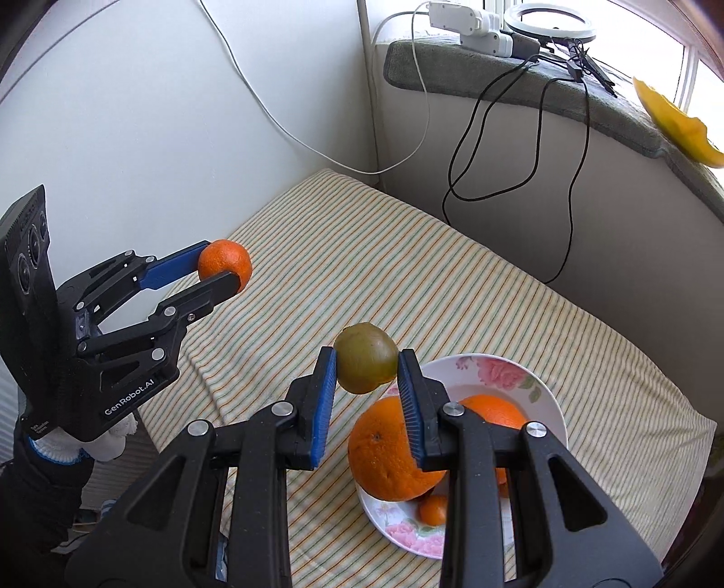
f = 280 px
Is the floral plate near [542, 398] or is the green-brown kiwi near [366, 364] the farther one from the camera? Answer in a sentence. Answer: The farther one is the floral plate.
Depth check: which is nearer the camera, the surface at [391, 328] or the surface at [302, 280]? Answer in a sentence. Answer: Pretty sure it's the surface at [391, 328].
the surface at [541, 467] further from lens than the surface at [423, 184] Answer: No.
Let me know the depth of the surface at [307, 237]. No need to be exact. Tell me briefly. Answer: Estimated at 353 mm.
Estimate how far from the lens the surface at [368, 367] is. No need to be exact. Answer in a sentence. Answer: The surface at [368, 367] sits about 117 mm away.
